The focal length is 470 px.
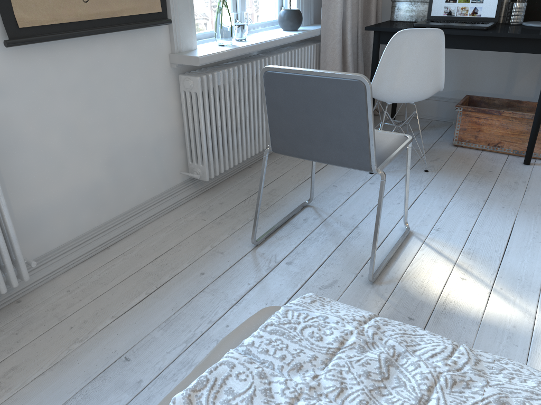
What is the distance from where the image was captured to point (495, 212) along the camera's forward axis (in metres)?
2.34

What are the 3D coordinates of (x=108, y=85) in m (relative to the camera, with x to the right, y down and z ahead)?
(-0.68, -0.53, 1.98)

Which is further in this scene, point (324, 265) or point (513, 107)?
point (513, 107)

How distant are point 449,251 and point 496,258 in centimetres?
19

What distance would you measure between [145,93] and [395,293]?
4.63 feet

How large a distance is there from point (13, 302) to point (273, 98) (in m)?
1.24

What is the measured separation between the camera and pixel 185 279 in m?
1.88

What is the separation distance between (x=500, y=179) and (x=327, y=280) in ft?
4.77

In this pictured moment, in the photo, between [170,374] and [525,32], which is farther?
[525,32]

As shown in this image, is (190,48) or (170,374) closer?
(170,374)

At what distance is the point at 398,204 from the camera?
2.43 meters

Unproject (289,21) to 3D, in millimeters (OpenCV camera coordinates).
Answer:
(119, -1170, 2891)

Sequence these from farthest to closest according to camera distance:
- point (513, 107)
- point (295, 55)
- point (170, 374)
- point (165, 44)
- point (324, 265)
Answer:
point (513, 107)
point (295, 55)
point (165, 44)
point (324, 265)
point (170, 374)

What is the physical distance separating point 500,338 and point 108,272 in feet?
4.88

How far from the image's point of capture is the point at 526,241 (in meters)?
2.09

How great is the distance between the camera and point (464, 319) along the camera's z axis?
1637mm

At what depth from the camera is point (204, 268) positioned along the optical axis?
1.95 metres

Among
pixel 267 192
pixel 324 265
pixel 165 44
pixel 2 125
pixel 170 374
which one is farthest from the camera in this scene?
pixel 267 192

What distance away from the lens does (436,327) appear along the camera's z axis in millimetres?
1600

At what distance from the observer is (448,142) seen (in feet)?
10.8

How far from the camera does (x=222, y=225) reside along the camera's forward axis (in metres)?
2.27

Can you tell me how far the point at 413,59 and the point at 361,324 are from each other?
6.77 feet

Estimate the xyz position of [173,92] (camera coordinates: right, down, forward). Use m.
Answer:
(-0.48, -0.59, 2.31)
